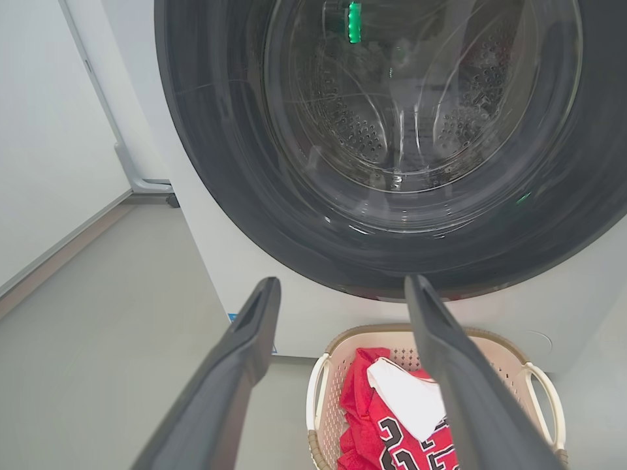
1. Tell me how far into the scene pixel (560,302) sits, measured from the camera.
It's 39.8 cm away.
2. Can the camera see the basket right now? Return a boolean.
true
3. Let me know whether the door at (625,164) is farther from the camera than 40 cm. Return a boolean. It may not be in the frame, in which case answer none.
false
